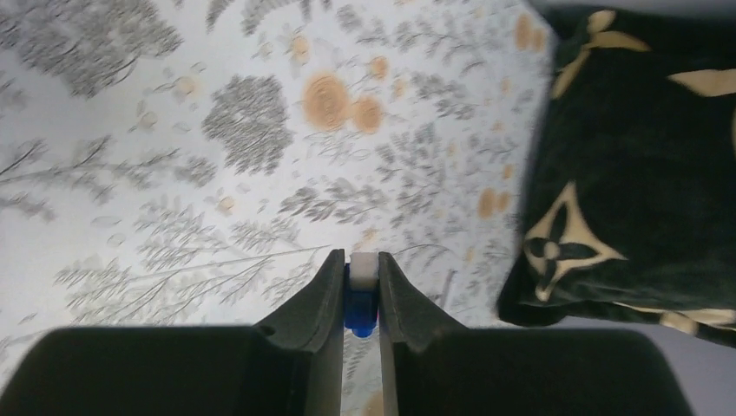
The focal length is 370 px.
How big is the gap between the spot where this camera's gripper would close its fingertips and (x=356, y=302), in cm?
2.2

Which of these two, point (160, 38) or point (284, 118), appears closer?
point (160, 38)

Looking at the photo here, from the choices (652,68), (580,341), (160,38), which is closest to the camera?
(580,341)

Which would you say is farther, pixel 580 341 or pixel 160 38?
pixel 160 38

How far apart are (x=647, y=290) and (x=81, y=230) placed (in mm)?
532

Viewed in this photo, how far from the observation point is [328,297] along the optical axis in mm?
94

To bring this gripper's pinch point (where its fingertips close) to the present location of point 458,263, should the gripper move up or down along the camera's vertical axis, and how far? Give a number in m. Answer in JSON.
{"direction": "down", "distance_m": 0.043}

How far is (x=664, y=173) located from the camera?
0.398 meters

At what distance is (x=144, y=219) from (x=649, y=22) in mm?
567

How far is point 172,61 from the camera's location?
0.651 ft

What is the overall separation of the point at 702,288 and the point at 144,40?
21.04 inches

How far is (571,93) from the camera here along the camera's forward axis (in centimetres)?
48.6

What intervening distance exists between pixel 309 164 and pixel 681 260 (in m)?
0.405

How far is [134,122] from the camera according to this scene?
193mm

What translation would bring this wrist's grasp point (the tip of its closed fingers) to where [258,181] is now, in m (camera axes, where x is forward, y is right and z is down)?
(0.098, -0.072, -0.039)

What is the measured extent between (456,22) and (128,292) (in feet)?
1.120

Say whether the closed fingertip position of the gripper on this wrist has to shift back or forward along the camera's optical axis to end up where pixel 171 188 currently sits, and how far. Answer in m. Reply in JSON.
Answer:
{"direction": "forward", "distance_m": 0.062}

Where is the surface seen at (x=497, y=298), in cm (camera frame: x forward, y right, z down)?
(54.1, 18.6, 12.6)

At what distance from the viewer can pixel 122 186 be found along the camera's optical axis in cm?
19.5

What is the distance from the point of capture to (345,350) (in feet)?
1.121

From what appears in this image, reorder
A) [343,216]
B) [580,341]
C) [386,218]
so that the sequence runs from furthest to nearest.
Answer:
[386,218], [343,216], [580,341]

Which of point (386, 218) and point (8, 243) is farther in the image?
point (386, 218)

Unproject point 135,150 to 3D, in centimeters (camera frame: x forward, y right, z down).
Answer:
(19.6, -12.4, -3.3)

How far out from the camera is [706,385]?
0.526 metres

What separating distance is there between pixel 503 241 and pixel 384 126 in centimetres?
28.7

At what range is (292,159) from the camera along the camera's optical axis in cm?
26.1

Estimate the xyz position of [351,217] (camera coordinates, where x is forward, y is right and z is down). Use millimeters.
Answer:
(312, -15, 4)
